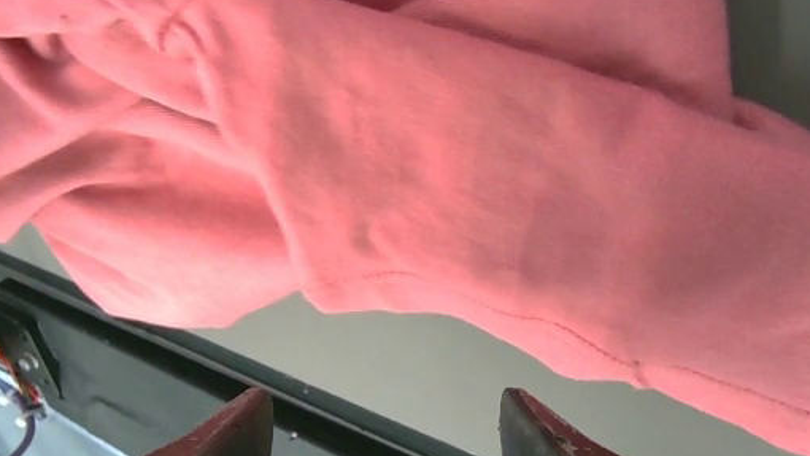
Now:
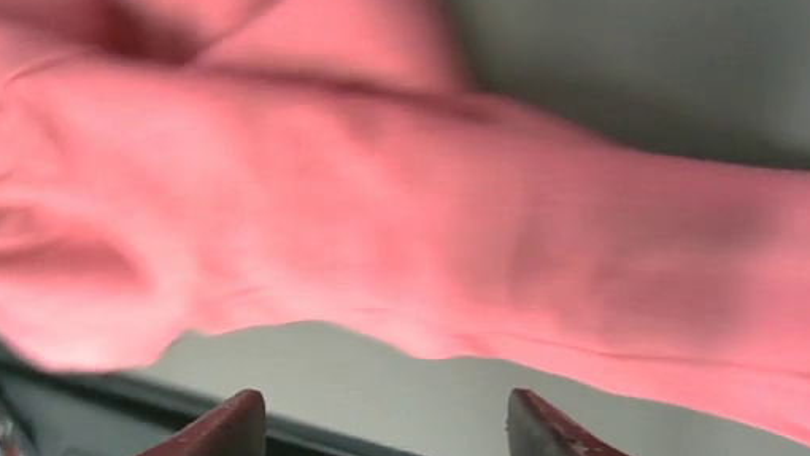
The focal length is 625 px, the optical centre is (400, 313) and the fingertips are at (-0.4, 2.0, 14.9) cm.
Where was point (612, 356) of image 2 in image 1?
[802, 412]
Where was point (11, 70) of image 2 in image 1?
out of view
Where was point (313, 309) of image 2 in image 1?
[451, 304]
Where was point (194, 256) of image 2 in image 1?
[341, 228]
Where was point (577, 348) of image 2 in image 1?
[763, 397]
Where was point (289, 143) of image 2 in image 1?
[506, 121]
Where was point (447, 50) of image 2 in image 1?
[723, 41]
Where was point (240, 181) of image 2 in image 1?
[429, 154]
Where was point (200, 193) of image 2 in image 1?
[377, 159]
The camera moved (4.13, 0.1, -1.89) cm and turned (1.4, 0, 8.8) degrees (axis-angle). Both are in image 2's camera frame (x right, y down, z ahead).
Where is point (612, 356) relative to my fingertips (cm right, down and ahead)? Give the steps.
Match in image 1: (802, 412)
Lens distortion: small
With the camera's turn undone = (802, 412) rotated by (-1.4, 0, -8.8) degrees = (815, 365)
Parallax in x = 815 - 612 = 203 px
Pixels from centre = 815 - 400 = 415 px
Depth = (focal length * move right - pixels from centre * move ahead) / parallax = (625 * 4.13 - 415 * (-1.89)) / 203 = (2581.25 - (-784.35)) / 203 = 3365.6 / 203 = 16.6 cm
Right of the camera = (x - centre x) * depth / focal length = (612 - 400) * 16.6 / 625 = 5.6 cm
Down from the camera = (y - centre y) * depth / focal length = (356 - 313) * 16.6 / 625 = 1.1 cm
Offset = (right, down, depth) - fingertips = (5.6, 1.1, 16.6) - (-0.4, 2.0, 14.9) = (6.0, -0.9, 1.7) cm
Is that point where the fingertips would close? no
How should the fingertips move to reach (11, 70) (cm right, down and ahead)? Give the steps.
Match in image 1: out of view, so can't triangulate
Depth ~ 14.9 cm
Right of the camera ~ -9.4 cm
Down from the camera ~ -5.9 cm
Offset = (right, down, depth) - fingertips = (-9.4, -5.9, 14.9) - (-0.4, 2.0, 14.9) = (-9.0, -7.9, 0.0) cm
Is that point where the fingertips would close? no
